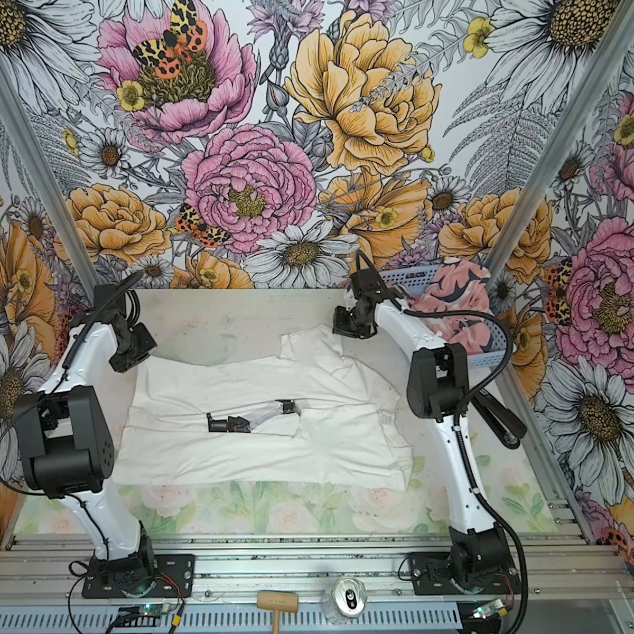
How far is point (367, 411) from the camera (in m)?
0.970
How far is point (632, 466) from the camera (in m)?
0.756
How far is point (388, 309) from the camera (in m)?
0.827
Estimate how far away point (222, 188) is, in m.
1.016
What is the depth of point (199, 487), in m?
0.863
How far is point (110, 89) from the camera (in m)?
0.837
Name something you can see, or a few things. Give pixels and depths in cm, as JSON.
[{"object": "aluminium front rail", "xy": [11, 574], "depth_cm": 77.7}, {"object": "wooden mallet", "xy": [282, 598], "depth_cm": 71.6}]
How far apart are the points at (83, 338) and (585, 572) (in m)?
1.013
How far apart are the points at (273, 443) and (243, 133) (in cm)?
71.3
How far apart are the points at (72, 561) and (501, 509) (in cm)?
85.4
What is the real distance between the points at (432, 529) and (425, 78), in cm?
92.5
